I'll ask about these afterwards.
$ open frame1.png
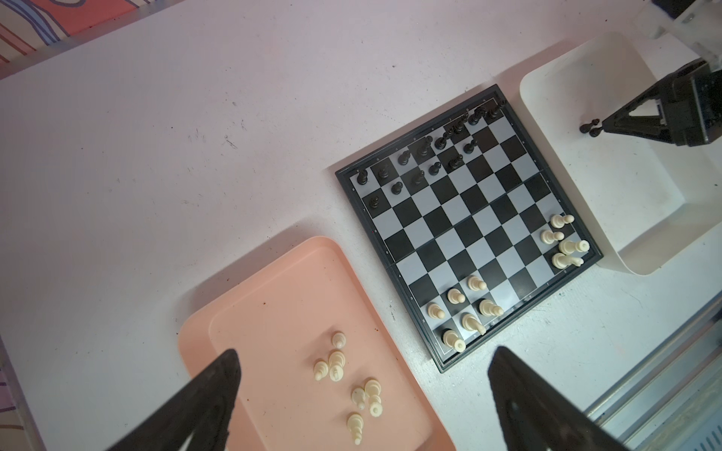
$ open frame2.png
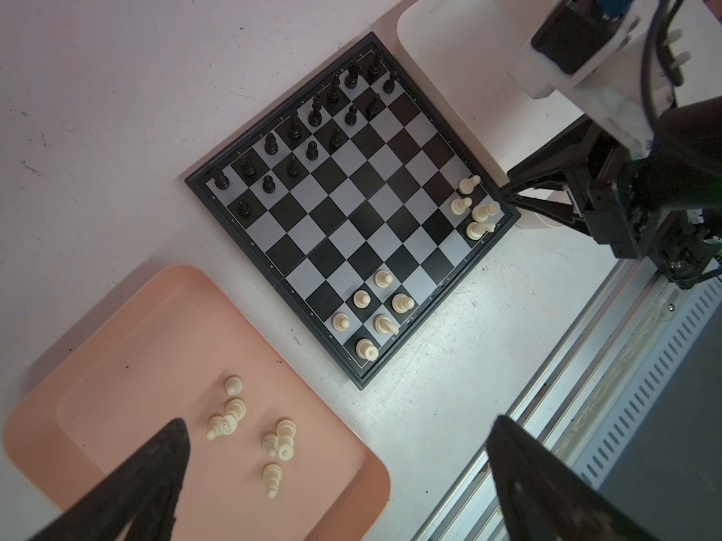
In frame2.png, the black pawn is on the left.
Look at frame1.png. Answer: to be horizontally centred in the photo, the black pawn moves left.
